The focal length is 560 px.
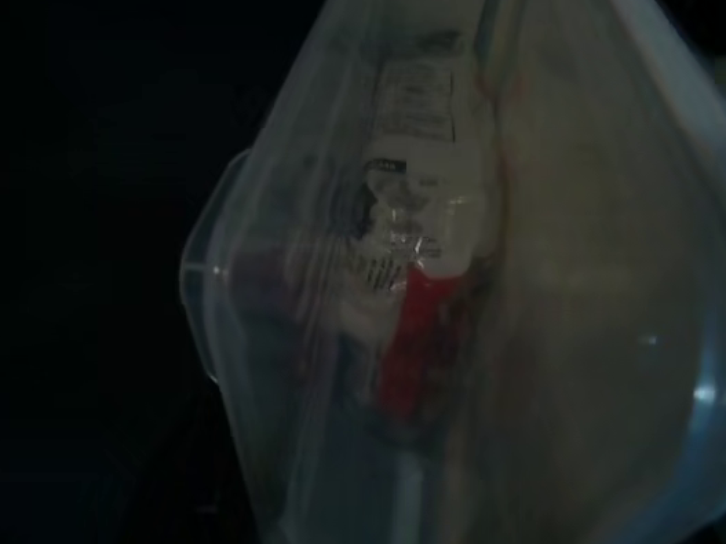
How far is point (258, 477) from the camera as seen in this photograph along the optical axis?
0.274 feet

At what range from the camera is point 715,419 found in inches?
3.78

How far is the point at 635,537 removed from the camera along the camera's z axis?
0.092 m

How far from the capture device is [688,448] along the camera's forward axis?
0.097m

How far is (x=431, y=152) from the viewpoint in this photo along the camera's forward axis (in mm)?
184

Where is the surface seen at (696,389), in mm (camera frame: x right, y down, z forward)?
(61, 21, 100)

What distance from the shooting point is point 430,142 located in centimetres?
18.7

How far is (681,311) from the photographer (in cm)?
11.1

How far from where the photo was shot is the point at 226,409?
7.9cm

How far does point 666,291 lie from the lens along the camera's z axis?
0.380 feet

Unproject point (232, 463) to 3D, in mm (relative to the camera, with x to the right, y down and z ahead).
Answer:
(-18, 26, 74)

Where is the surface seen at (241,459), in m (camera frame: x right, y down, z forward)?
(-0.017, 0.027, 0.078)
